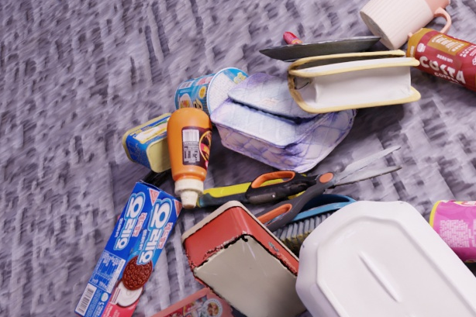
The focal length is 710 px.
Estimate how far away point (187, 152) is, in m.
1.00
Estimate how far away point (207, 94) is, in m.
1.08
